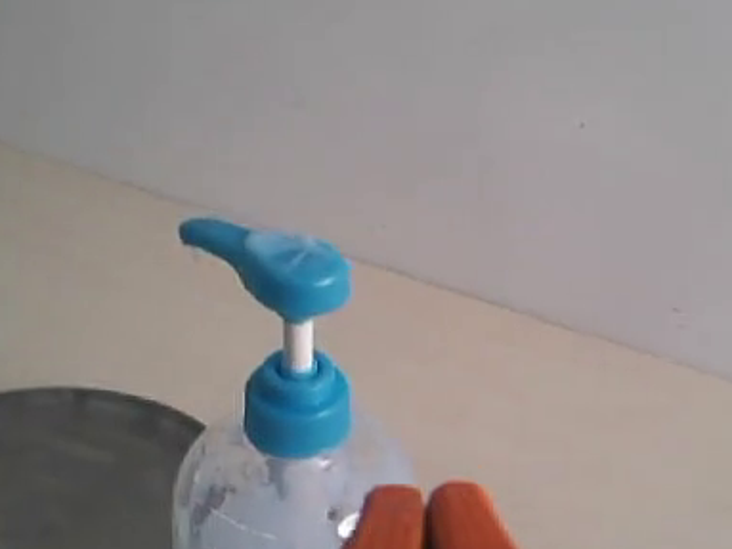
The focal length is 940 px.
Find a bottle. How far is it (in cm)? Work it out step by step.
Position in the image: (274, 483)
Opposite edges: (182, 467), (411, 472)
Size in pixels = sqrt((411 - 182)^2 + (472 - 467)^2) = 229 px
Actual size: about 8.0 cm
Distance = focal length * actual size / size in pixels = 940 * 8.0 / 229 = 32.8 cm
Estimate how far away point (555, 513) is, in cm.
55.8
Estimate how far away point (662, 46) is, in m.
0.595
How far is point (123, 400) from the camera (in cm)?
57.3
